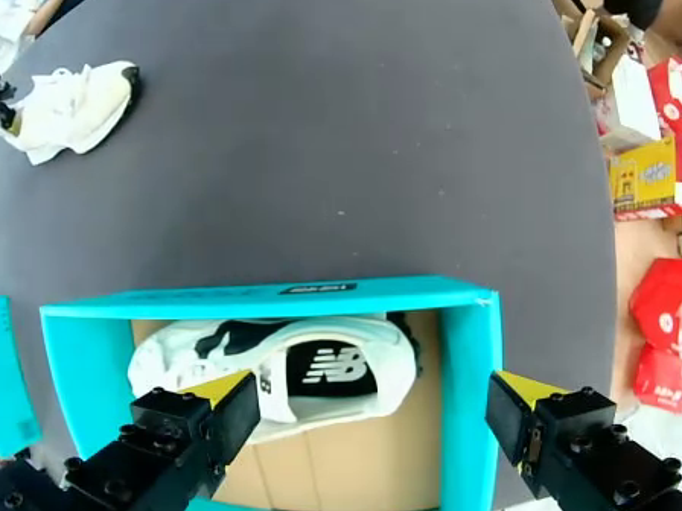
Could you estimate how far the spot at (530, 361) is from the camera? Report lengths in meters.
roughly 0.294 meters
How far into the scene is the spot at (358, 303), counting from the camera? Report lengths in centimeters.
roughly 16.8 centimeters
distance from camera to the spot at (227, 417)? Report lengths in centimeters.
roughly 8.4 centimeters
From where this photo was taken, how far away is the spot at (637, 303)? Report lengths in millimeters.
roughly 910 millimeters
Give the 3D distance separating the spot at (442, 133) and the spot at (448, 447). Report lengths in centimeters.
roughly 32.6 centimeters
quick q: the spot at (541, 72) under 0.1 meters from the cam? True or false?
false
